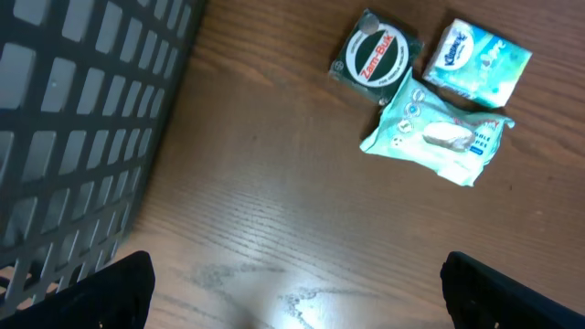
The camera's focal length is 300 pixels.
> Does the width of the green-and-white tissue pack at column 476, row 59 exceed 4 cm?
yes
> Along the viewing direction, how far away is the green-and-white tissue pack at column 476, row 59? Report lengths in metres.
approximately 0.258 m
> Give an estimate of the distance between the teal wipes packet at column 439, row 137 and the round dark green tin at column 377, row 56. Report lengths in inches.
approximately 3.7 in
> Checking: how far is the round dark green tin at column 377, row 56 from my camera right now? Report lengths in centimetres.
approximately 26.6 cm
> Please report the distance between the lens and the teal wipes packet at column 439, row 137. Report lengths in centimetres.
approximately 27.2 cm
